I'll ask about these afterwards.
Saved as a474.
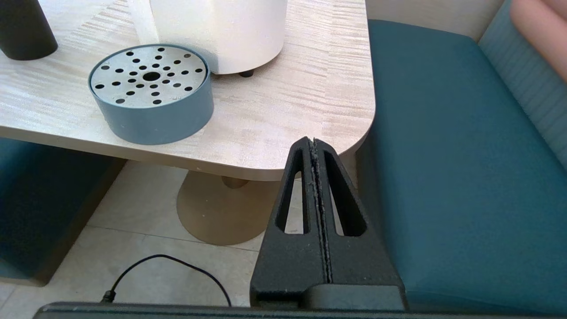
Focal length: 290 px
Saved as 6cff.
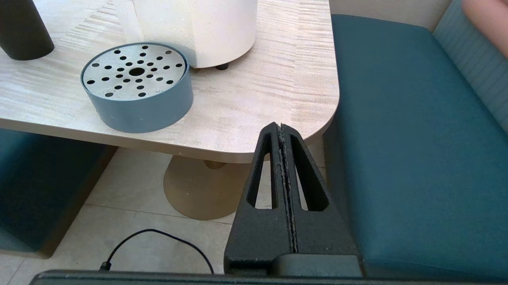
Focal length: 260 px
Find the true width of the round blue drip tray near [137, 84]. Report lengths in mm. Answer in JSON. {"result_mm": 109}
